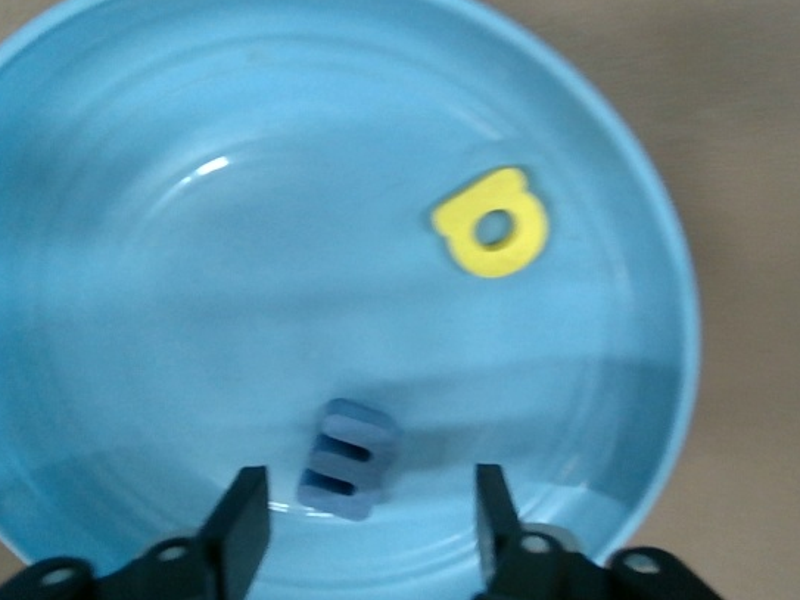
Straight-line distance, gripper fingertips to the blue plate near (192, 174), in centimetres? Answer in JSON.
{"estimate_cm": 10.1}
